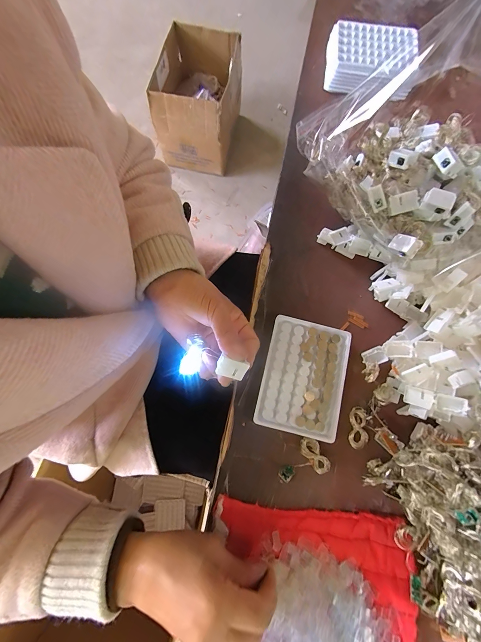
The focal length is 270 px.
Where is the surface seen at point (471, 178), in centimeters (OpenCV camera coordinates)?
(24.7, -15.2, 28.4)

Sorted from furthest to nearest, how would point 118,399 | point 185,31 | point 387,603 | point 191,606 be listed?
point 185,31
point 118,399
point 387,603
point 191,606

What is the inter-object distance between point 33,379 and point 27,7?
0.231m

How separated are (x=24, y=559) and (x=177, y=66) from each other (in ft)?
5.280

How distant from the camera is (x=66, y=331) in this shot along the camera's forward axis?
0.200 meters

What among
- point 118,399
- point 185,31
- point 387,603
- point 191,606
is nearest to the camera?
point 191,606

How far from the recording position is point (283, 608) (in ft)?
0.875

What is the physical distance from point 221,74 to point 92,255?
129.9 cm

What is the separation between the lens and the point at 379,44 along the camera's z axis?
405 mm

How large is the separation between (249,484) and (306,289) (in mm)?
244

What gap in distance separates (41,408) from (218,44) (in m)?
1.406

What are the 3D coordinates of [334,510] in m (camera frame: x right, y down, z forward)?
(0.103, 0.207, 0.292)

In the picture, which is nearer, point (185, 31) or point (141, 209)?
point (141, 209)

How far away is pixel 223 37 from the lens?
1017 millimetres

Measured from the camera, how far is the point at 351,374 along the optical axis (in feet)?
1.085

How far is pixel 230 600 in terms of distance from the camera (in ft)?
0.683

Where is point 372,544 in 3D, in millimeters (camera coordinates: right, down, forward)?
(141, 238, 285)

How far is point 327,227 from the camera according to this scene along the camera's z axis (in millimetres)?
363

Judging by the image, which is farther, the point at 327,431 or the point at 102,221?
the point at 327,431

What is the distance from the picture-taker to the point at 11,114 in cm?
17.4

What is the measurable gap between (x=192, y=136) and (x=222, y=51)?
35.2 centimetres

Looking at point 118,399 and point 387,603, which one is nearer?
point 387,603

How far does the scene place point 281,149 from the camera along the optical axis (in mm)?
1236
